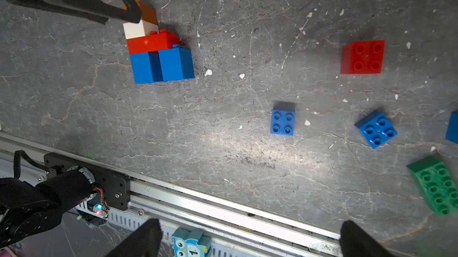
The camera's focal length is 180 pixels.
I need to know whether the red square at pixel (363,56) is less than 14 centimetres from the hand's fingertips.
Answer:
Nope.
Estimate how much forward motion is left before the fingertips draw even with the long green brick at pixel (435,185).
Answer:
4.3 inches.
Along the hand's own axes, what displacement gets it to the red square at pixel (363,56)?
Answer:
Right by 4.6 inches; up by 2.4 inches; forward by 5.7 inches.
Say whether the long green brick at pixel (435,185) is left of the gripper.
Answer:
Nope.
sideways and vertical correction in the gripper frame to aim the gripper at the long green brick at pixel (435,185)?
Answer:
Right by 8.8 inches; down by 3.0 inches.
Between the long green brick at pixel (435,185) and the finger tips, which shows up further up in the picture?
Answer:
The long green brick at pixel (435,185).
